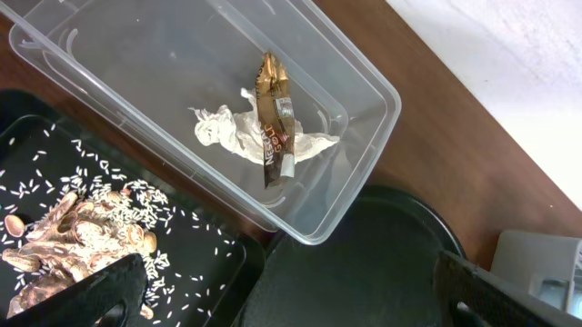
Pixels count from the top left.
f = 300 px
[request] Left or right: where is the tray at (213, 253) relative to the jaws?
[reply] left
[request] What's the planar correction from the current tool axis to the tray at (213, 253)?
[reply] 8.3 cm left; 14.9 cm down
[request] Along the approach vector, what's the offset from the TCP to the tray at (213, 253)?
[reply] 16.6 cm
